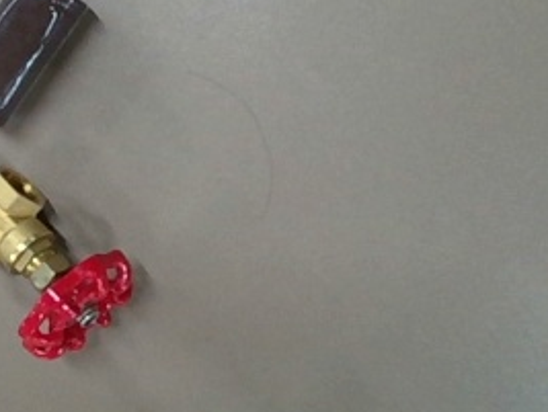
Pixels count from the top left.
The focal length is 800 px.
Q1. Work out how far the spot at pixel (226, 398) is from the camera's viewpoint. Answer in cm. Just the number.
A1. 33.0

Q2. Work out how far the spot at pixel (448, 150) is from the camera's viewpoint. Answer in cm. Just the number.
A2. 31.9

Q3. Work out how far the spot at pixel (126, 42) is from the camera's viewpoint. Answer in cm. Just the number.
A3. 31.9

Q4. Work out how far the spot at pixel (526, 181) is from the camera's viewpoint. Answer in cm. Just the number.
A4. 31.9

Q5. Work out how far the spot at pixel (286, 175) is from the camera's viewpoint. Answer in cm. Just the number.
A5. 32.1

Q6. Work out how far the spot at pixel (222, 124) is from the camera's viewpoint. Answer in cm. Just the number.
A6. 32.0

